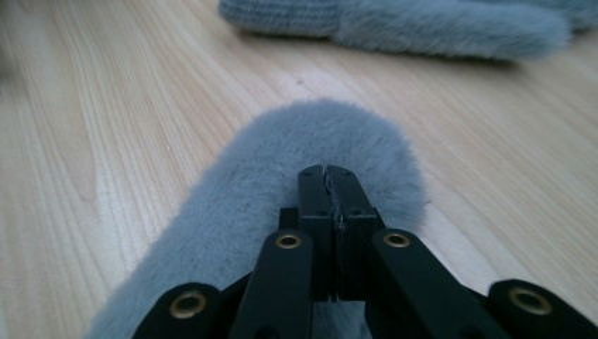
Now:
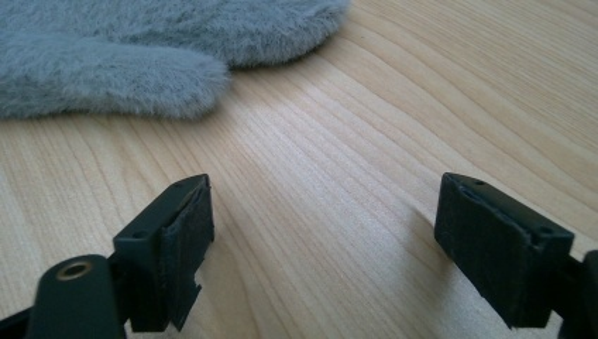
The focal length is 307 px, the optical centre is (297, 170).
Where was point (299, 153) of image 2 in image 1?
out of view
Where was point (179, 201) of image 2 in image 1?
on the gripper
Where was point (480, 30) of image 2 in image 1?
[565, 221]
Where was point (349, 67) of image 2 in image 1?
hidden
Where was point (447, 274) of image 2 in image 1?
out of view
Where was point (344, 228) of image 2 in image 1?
out of view
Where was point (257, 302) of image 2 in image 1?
out of view
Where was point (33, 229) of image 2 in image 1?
out of view
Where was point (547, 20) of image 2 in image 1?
out of view
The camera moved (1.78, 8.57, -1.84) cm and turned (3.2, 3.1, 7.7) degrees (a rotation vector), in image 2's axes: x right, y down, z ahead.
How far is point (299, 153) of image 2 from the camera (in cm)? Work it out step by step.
Same point in image 1: out of view, so can't triangulate
Depth by eye ≈ 11.9 cm
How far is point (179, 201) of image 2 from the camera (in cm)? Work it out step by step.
Same point in image 1: it moves with the camera, so can't triangulate
Depth by eye ≈ 7.3 cm
